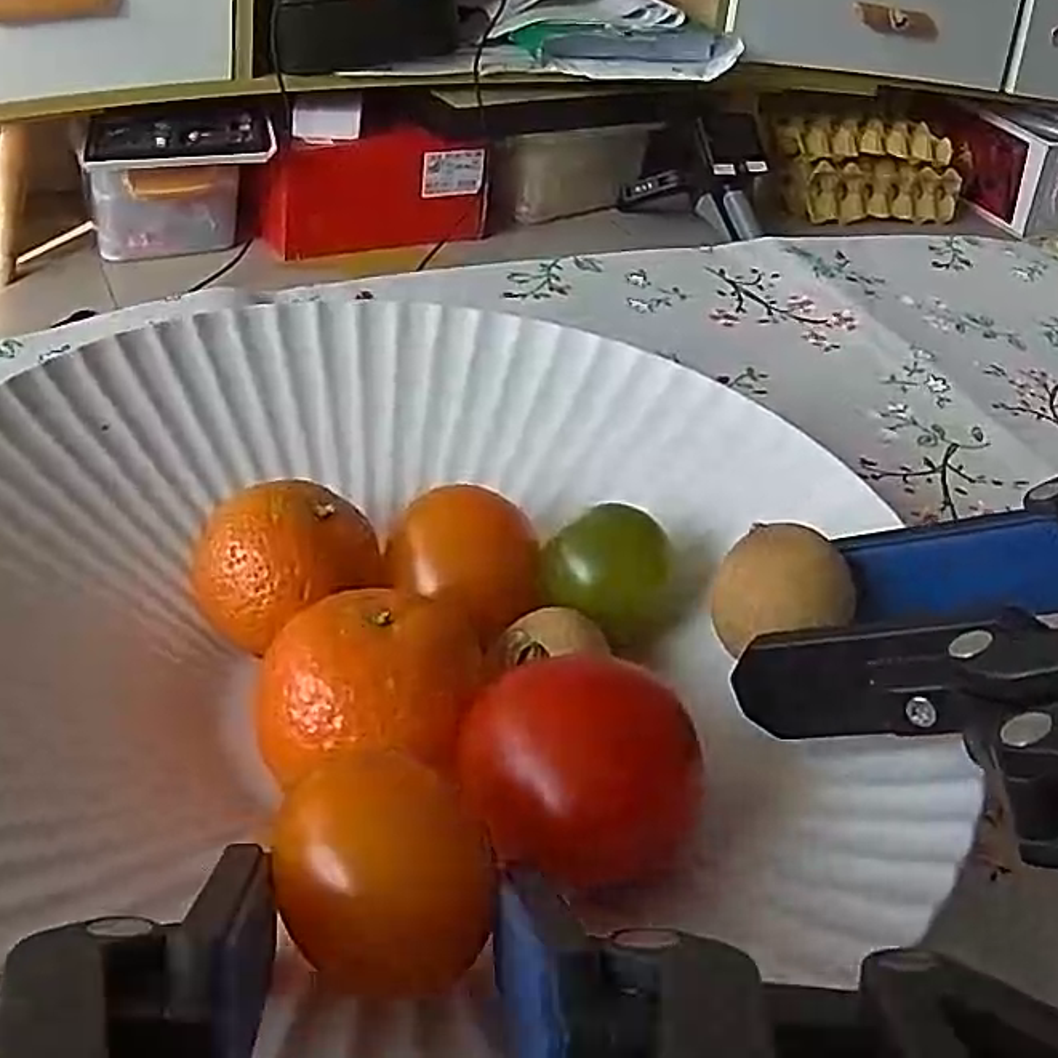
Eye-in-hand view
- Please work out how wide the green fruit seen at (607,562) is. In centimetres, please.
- 2.6 cm
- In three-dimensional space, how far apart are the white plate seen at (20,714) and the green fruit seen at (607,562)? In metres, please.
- 0.110 m
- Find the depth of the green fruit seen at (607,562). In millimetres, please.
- 221 mm
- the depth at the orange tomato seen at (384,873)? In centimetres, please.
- 14.7 cm
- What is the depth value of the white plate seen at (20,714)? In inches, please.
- 7.8 in
